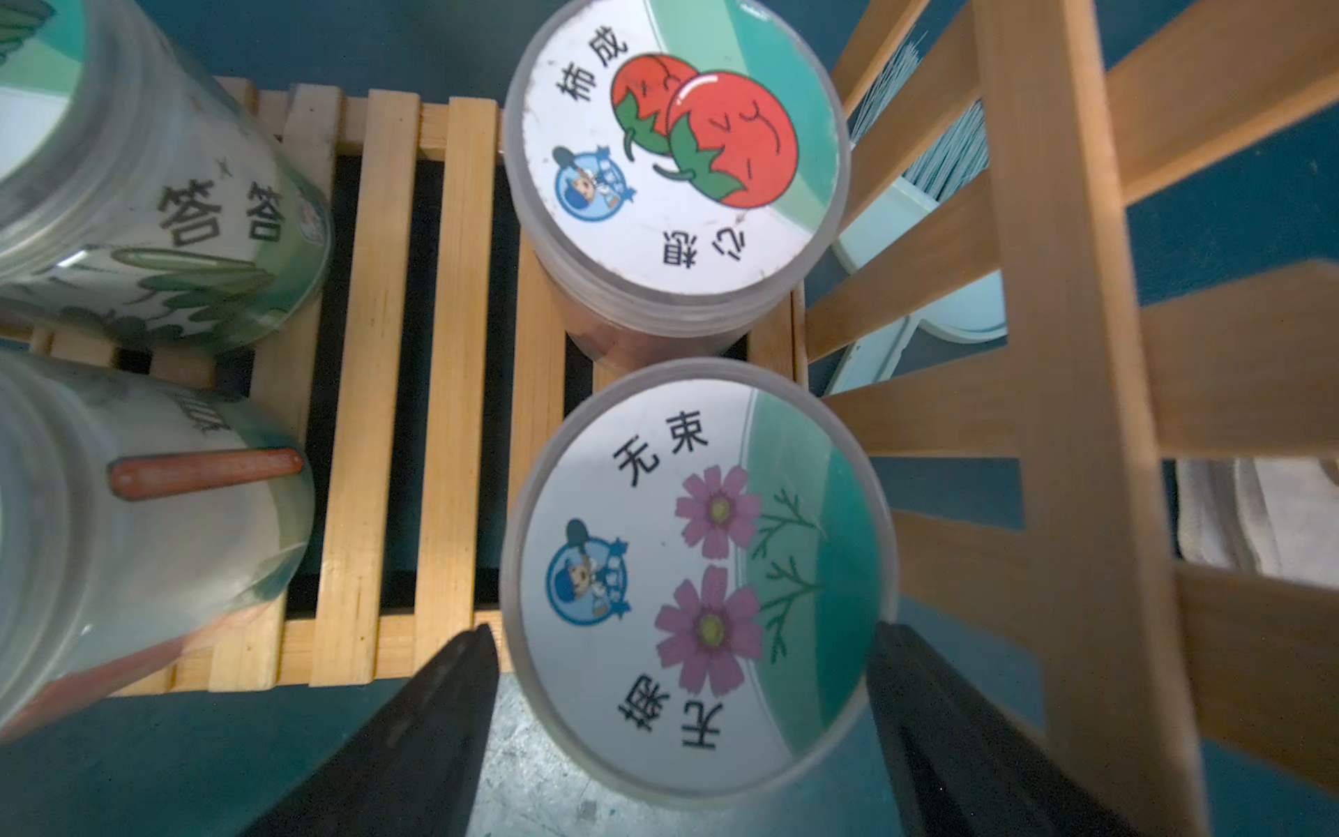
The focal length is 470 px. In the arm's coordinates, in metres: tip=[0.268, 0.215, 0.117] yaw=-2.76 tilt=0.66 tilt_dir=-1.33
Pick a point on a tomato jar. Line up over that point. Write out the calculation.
Tomato jar: at (676, 141)
Where the gripper would land: (672, 661)
Error right in the image ≈ 0.000 m
Error up in the image ≈ 0.107 m
Image right, in the arm's axes = (cos(yaw), sin(yaw)) = (cos(-2.76), sin(-2.76)) = (-0.928, -0.372)
Image up, in the arm's axes = (-sin(yaw), cos(yaw)) = (0.372, -0.928)
Move = error right × image right + error up × image up = 0.000 × (-0.928, -0.372) + 0.107 × (0.372, -0.928) = (0.040, -0.099) m
Goal = tip + move = (0.268, 0.215) + (0.040, -0.099) = (0.308, 0.116) m
Length of the move = √(0.040² + (-0.099)²) = 0.107 m
Lined up before moving (within 0.02 m)? 0.107 ≥ 0.02, so no
